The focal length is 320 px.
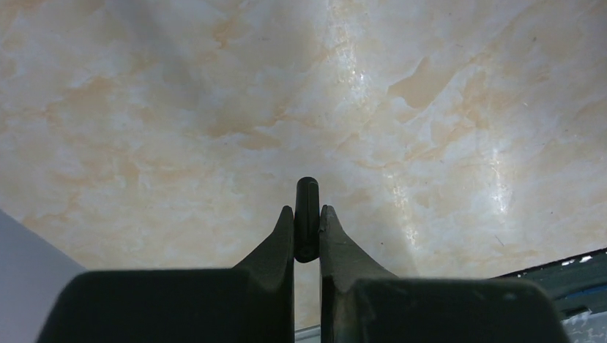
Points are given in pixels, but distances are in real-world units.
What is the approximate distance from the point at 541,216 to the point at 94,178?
0.371m

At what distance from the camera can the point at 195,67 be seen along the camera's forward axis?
7.47 inches

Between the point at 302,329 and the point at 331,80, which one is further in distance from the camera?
the point at 302,329

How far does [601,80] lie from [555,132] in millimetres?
40

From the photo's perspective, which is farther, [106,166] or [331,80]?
[106,166]

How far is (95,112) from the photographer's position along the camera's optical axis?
20.5 cm

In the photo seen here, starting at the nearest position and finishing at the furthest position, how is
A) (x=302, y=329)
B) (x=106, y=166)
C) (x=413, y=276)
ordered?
(x=413, y=276), (x=106, y=166), (x=302, y=329)

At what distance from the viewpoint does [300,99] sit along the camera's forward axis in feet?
0.668

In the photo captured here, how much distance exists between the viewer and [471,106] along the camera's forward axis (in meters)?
0.209

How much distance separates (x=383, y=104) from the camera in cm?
20.6

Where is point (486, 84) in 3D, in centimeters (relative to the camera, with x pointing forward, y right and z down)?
(20.0, 11.8, -5.6)

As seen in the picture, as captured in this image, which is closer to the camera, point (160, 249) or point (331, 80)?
point (331, 80)

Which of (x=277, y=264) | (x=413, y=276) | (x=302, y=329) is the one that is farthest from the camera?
(x=302, y=329)

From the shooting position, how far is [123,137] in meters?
0.216

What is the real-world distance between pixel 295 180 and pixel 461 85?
0.131 meters

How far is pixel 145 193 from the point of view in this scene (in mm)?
246

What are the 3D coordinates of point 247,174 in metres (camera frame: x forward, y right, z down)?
(0.237, -0.041, 0.002)

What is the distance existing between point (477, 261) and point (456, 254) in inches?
1.10

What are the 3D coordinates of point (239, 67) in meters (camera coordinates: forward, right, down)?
(0.190, -0.038, -0.062)

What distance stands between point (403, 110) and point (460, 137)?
0.050m

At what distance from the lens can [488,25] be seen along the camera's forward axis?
0.179 metres

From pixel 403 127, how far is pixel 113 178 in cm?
21.4

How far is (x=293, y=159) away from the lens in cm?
23.1
